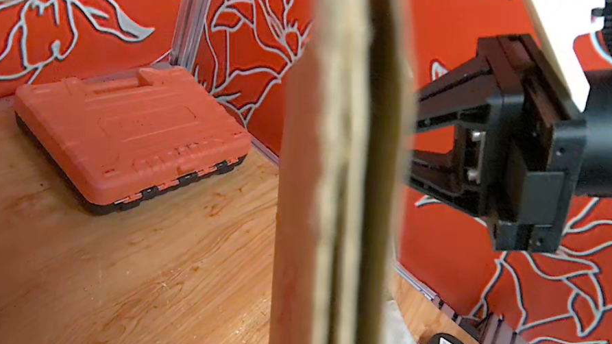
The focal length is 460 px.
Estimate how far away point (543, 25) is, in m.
0.204
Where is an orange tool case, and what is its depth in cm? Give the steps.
Location: (136, 133)
Endpoints: (46, 152), (237, 121)
Apparent size = √((237 - 46)² + (152 - 121)²) = 193 px
Physical size ≈ 27.2 cm
Depth = focal length · physical size / apparent size = 460 · 27.2 / 193 = 64.8 cm
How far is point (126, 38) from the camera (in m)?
0.773
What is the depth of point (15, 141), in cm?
59.4
